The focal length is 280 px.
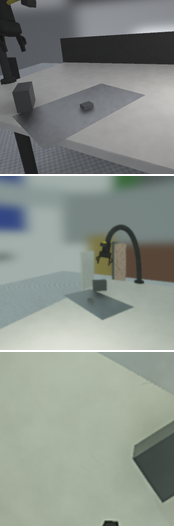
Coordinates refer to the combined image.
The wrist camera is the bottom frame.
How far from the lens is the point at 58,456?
1.239 feet

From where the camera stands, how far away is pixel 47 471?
384 millimetres

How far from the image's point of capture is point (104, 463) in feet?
1.204

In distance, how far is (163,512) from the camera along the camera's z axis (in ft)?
1.188
